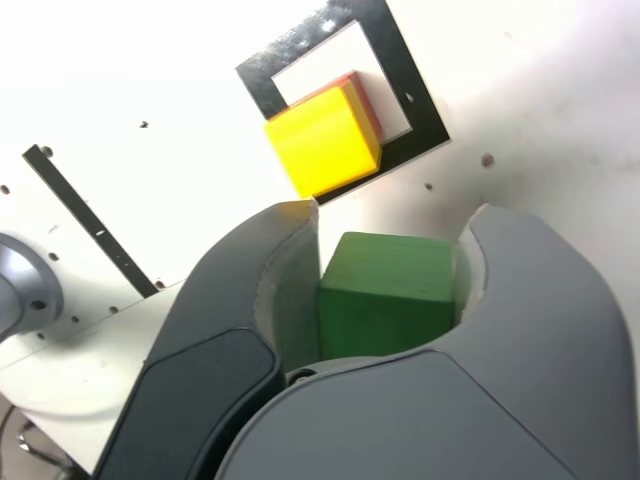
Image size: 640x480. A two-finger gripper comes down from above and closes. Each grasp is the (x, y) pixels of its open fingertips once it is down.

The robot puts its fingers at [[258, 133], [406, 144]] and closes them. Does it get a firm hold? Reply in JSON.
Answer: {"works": true}

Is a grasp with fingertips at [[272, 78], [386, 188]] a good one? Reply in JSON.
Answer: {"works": true}

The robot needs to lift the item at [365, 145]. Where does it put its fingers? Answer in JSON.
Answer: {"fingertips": [[265, 174], [406, 86]]}

